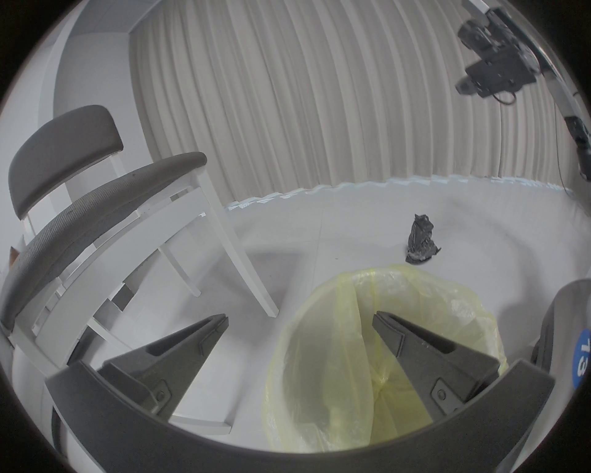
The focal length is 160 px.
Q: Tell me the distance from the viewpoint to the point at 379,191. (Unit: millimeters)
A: 980 millimeters
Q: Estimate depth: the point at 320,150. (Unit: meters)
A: 1.083 meters
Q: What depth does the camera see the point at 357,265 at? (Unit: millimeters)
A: 523 millimeters
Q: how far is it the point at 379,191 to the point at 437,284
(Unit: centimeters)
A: 98.2 centimeters
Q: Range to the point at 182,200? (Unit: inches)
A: 8.0 inches
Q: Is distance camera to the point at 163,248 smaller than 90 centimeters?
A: yes
